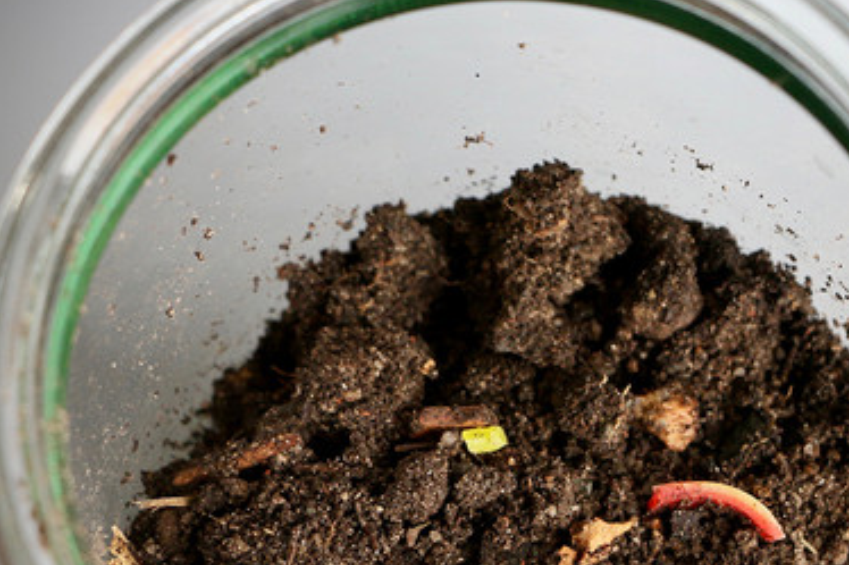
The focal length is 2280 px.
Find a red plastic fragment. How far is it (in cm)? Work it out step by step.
Location: (716, 498)
Endpoints: (652, 488), (784, 529)
Apparent size = √((784 - 652)² + (529 - 488)²) = 138 px
True size ≈ 1.6 cm
Distance from the camera = focal length × true size / apparent size = 2280 × 1.6 / 138 = 26.4 cm
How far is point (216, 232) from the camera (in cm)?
28.1
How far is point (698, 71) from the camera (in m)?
0.272
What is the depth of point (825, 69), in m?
0.253
